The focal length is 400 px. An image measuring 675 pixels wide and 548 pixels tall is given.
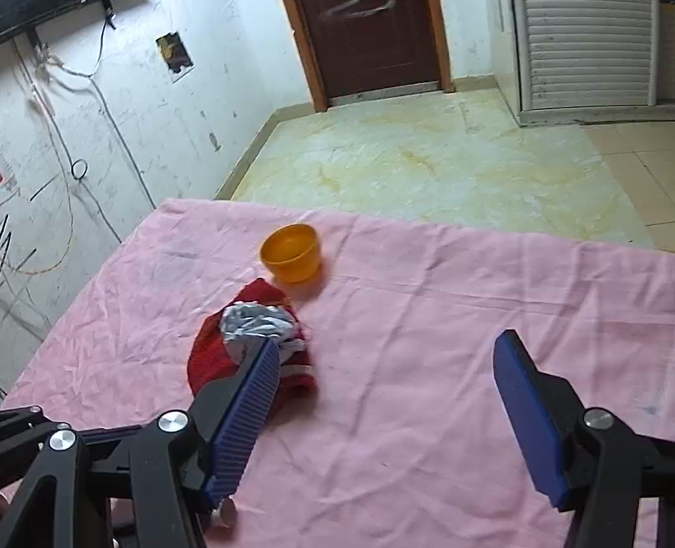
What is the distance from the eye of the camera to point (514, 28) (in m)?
1.400

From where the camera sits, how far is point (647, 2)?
1.096m

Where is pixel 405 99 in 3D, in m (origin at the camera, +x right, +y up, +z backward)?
(0.404, 1.071, -2.285)

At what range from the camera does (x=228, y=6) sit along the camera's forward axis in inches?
74.83

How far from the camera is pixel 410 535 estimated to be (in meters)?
0.140

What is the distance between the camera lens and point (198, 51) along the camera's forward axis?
5.505ft

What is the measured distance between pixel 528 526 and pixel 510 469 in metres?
0.028

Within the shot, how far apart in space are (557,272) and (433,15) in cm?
228.1

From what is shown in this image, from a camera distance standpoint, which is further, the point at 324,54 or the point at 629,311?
the point at 324,54

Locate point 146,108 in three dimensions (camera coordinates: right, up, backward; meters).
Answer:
(-0.772, 0.628, -1.368)

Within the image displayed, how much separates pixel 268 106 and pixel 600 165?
1.999 meters

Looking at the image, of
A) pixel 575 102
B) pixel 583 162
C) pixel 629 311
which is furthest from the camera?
pixel 575 102

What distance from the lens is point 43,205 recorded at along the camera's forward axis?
0.932 meters

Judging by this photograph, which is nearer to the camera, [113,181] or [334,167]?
[113,181]

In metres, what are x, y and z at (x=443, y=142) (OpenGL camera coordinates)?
(0.501, 0.627, -1.805)

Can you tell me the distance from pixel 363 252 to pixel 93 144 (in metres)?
1.262

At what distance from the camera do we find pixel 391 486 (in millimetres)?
158

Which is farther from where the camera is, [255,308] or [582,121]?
[582,121]

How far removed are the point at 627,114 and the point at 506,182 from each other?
0.891 m

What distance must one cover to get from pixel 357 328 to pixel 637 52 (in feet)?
6.746

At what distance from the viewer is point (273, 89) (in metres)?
2.422

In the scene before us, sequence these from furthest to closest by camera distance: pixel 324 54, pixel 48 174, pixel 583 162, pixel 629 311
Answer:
pixel 324 54, pixel 583 162, pixel 48 174, pixel 629 311

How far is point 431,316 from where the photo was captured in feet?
0.708
